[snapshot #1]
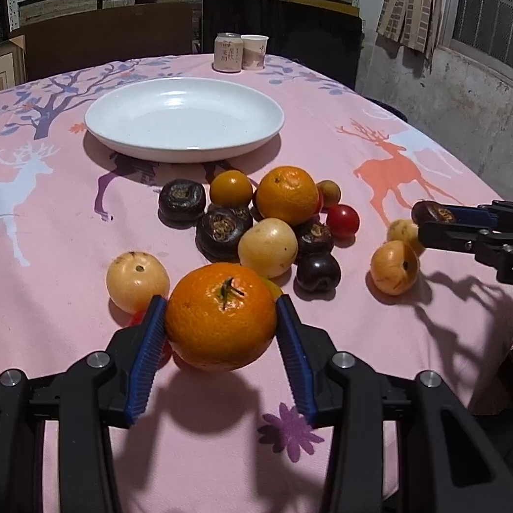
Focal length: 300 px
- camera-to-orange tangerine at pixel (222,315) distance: 102 millimetres
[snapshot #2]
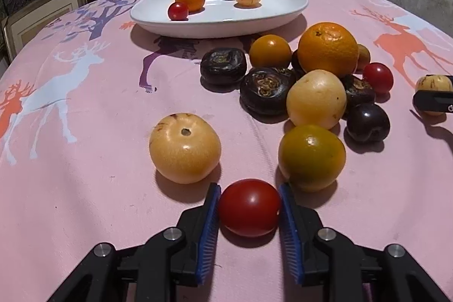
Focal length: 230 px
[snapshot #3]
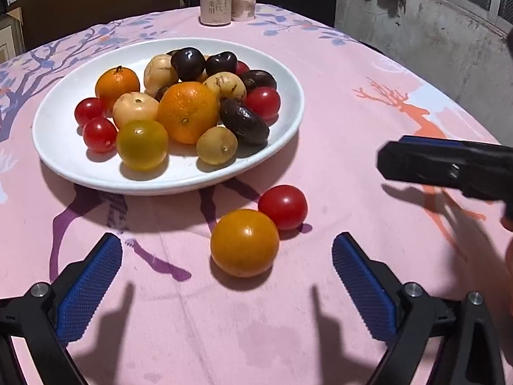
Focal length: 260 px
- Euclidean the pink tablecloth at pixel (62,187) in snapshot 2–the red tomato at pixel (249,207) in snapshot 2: 131 millimetres
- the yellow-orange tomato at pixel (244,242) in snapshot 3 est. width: 35 millimetres
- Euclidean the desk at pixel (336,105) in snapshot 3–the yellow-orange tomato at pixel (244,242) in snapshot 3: 214 millimetres
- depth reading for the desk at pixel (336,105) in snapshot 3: 269 millimetres
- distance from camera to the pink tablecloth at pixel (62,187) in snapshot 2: 121 millimetres
